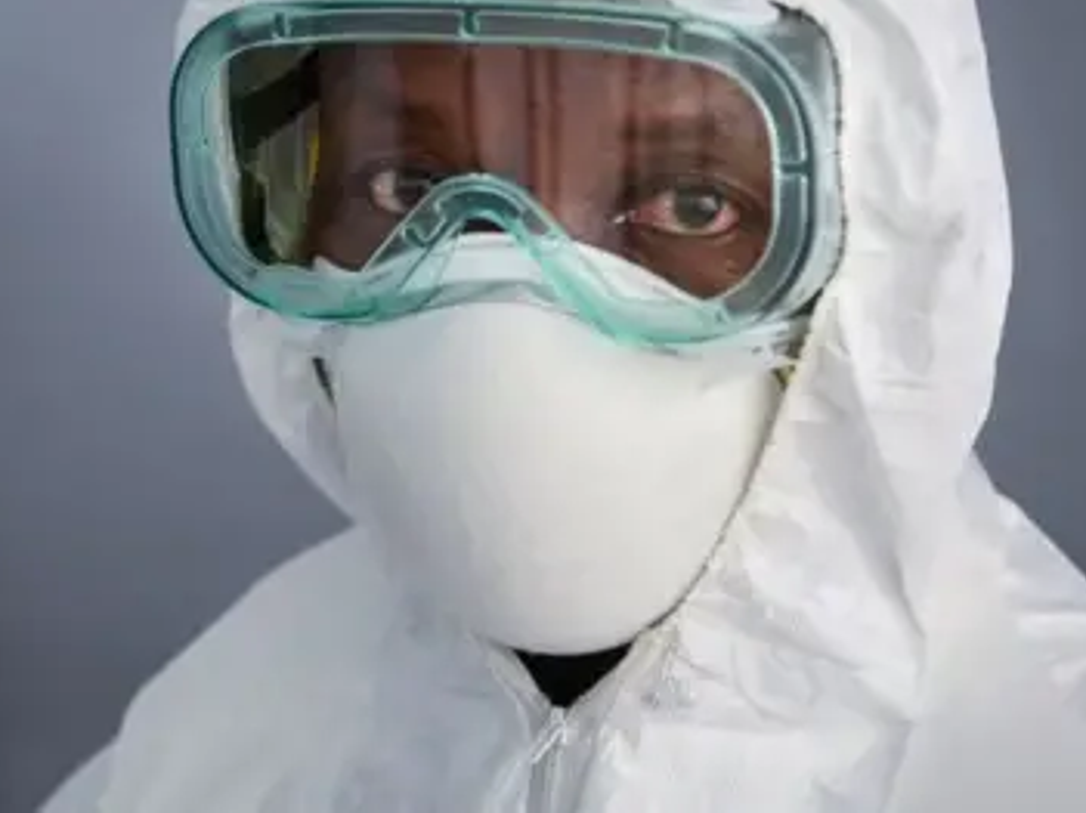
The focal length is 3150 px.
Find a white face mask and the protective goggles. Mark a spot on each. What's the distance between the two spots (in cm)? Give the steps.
White face mask: pixel (543, 468), depth ≈ 78.8 cm
Protective goggles: pixel (512, 146), depth ≈ 81.1 cm
Gap across the image ≈ 8.1 cm
Depth gap = 81.1 - 78.8 = 2.3 cm
Total distance = √(gap across the image² + depth gap²) = √(8.1² + 2.3²) = 8.4 cm
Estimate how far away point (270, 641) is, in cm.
91.8
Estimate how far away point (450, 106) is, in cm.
82.3
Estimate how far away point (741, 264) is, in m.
0.802
